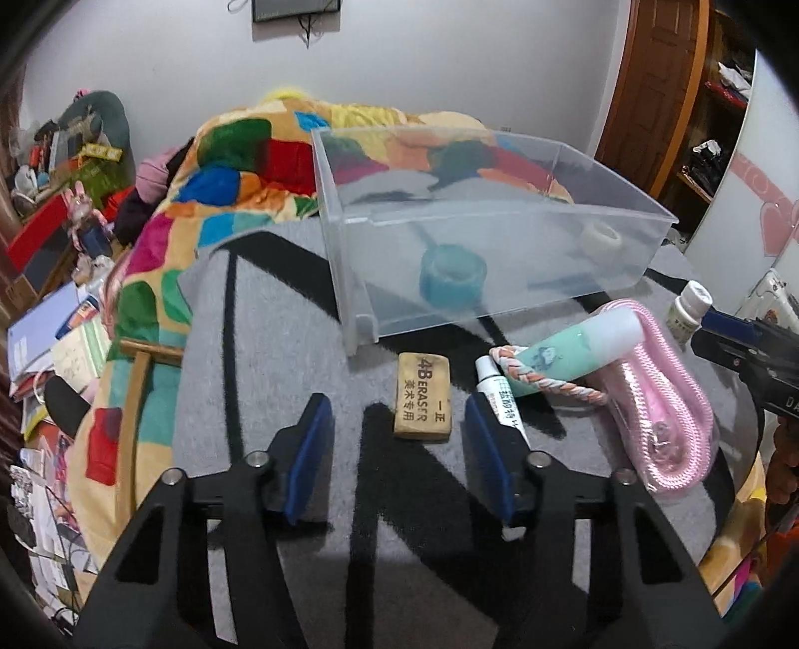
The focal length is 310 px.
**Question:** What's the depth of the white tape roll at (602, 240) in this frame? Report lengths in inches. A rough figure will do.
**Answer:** That's 6 in.

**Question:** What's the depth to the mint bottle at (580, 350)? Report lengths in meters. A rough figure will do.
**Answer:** Approximately 0.12 m.

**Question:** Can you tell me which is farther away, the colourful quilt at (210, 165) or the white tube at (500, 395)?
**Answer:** That would be the colourful quilt.

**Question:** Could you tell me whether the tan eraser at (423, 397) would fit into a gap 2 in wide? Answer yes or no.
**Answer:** Yes

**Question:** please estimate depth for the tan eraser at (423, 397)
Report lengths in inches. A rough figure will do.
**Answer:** Around 5 in.

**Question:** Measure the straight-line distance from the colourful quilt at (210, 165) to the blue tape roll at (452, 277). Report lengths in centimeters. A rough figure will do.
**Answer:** Around 58 cm.

